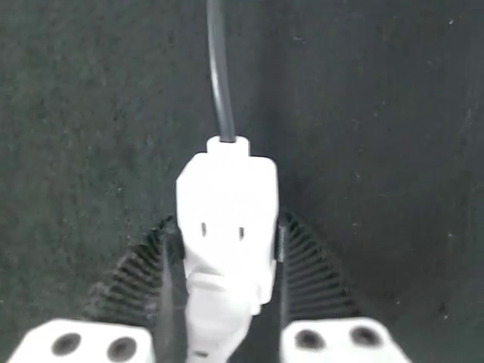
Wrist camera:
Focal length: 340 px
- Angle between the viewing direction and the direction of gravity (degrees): 13
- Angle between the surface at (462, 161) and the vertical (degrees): 90
